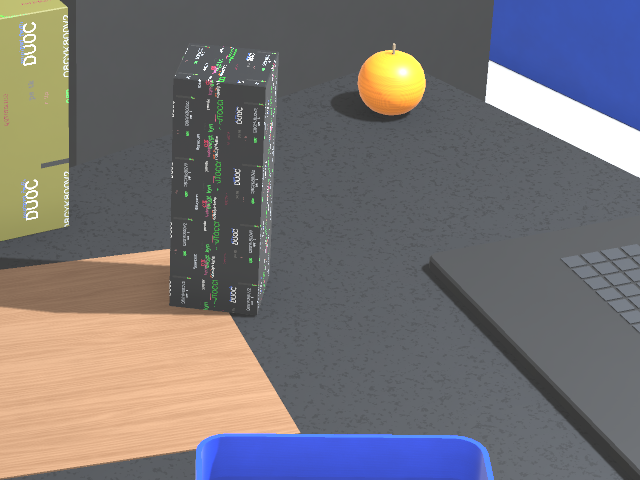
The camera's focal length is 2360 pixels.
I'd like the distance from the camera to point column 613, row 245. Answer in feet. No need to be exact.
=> ~6 ft.
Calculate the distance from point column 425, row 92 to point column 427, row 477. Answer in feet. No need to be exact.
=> ~2 ft.
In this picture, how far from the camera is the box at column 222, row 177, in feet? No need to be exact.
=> ~6 ft.
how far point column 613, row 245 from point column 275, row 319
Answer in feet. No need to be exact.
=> ~1 ft.
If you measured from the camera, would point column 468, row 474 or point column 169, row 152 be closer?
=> Point column 468, row 474.
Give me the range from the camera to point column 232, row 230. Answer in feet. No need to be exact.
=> ~6 ft.
